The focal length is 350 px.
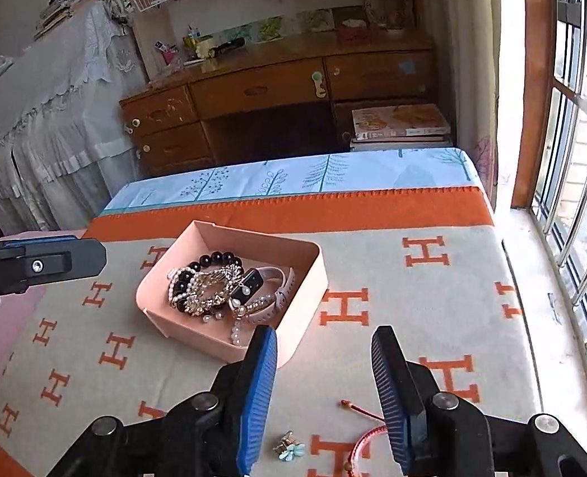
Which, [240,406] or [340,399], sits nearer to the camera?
[240,406]

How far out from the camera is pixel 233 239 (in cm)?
38.7

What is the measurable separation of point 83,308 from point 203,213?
0.750 ft

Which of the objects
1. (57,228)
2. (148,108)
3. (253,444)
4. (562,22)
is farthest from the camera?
(57,228)

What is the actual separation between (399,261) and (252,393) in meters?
0.293

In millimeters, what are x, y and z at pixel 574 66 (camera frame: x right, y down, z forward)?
(630, -411, 517)

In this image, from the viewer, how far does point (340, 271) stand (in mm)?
359

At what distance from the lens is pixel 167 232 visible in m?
0.494

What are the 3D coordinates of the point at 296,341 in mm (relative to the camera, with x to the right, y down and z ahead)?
(1, 91, 297)

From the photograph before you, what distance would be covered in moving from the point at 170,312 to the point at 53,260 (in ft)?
0.807

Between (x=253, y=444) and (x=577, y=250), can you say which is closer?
(x=253, y=444)

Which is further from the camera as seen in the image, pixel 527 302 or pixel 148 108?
pixel 148 108

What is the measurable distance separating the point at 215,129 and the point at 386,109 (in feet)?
2.184

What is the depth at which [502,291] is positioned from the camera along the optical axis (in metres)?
0.285

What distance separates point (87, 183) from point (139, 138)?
374mm

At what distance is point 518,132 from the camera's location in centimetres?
57.5

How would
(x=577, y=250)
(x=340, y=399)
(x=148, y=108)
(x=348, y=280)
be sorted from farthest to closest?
(x=148, y=108)
(x=577, y=250)
(x=348, y=280)
(x=340, y=399)

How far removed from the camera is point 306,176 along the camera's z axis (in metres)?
0.520

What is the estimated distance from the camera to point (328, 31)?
131.2 centimetres

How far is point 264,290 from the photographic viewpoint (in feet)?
1.177

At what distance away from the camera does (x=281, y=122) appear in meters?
1.249

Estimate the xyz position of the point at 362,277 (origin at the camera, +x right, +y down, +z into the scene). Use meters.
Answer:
(0.069, 0.039, 0.344)

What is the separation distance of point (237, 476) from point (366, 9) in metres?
1.522
